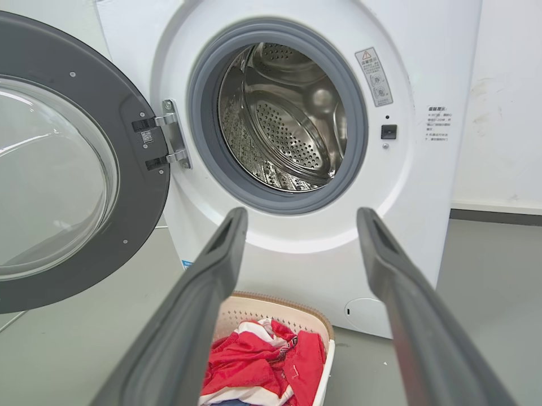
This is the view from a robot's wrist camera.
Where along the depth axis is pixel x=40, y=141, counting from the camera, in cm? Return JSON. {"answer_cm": 43.2}
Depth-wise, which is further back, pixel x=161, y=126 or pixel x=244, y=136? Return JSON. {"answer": "pixel x=244, y=136"}
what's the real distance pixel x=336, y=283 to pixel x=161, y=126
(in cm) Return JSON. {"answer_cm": 46.4}
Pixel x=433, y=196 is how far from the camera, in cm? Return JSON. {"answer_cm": 40.1}
